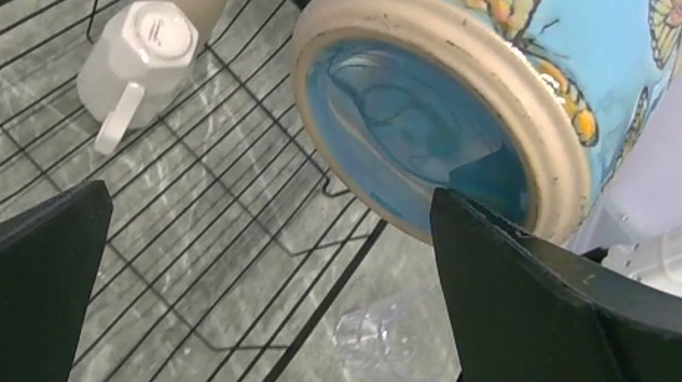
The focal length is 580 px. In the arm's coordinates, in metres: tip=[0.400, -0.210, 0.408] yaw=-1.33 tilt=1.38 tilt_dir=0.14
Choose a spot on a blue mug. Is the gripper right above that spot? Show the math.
Blue mug: at (492, 59)
Spot straight below the gripper: (59, 344)
Offset right in the picture ≈ 0.020 m
Offset up in the picture ≈ 0.015 m
Picture right, in the arm's axes = (cos(yaw), sin(yaw)) = (cos(-1.33), sin(-1.33)) = (0.238, -0.971)
Picture up, in the arm's axes = (-sin(yaw), cos(yaw)) = (0.971, 0.238)
Move = offset right × picture right + offset up × picture up = 0.020 × (0.238, -0.971) + 0.015 × (0.971, 0.238) = (0.019, -0.016) m
Target = tip + move = (0.400, -0.210) + (0.019, -0.016) = (0.419, -0.226) m
Distance to move = √(0.019² + (-0.016)²) = 0.025 m
Lined up (within 0.02 m)? 0.025 ≥ 0.02, so no
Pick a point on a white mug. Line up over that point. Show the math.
White mug: at (138, 65)
Spot straight below the gripper: (59, 344)
Offset right in the picture ≈ 0.005 m
Offset up in the picture ≈ 0.190 m
Picture right, in the arm's axes = (cos(yaw), sin(yaw)) = (cos(-1.33), sin(-1.33)) = (0.238, -0.971)
Picture up, in the arm's axes = (-sin(yaw), cos(yaw)) = (0.971, 0.238)
Move = offset right × picture right + offset up × picture up = 0.005 × (0.238, -0.971) + 0.190 × (0.971, 0.238) = (0.186, 0.040) m
Target = tip + move = (0.400, -0.210) + (0.186, 0.040) = (0.586, -0.170) m
Distance to move = √(0.186² + 0.040²) = 0.190 m
Lined up before moving (within 0.02 m)? 0.190 ≥ 0.02, so no
